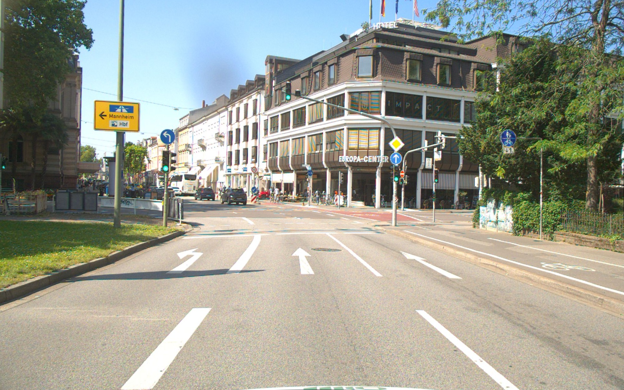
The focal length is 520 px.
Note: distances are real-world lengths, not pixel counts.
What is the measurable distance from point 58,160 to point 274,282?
4450 cm

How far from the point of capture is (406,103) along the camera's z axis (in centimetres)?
5061

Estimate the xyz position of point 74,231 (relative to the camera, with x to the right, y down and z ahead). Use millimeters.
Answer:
(-7760, 1199, 16797)

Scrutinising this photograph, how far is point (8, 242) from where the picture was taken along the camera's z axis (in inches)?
494

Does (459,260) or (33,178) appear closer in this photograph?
(459,260)

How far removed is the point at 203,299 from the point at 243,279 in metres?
1.68

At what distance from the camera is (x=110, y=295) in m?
7.78

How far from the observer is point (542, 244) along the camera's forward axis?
55.5 ft

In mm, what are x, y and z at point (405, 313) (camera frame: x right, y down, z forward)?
(1153, 1512, 6831)

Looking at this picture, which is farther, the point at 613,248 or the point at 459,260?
the point at 613,248

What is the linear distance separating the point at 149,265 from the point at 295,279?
12.3 feet

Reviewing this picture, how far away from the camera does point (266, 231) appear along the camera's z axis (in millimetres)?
21523

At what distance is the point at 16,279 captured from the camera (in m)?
8.22

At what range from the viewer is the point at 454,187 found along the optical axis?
176 feet

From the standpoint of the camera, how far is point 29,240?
43.3 feet

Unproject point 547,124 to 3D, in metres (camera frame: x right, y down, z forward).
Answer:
(9.47, -2.63, 21.58)

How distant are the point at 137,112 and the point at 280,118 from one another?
1914 inches

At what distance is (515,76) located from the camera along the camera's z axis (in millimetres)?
22366

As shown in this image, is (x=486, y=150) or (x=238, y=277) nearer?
(x=238, y=277)

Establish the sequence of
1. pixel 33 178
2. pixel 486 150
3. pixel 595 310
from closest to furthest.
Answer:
1. pixel 595 310
2. pixel 486 150
3. pixel 33 178

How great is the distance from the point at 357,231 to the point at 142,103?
10152 mm

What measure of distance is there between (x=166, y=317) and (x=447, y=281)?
5.43 metres

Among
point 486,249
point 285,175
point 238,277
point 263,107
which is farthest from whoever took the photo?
point 263,107
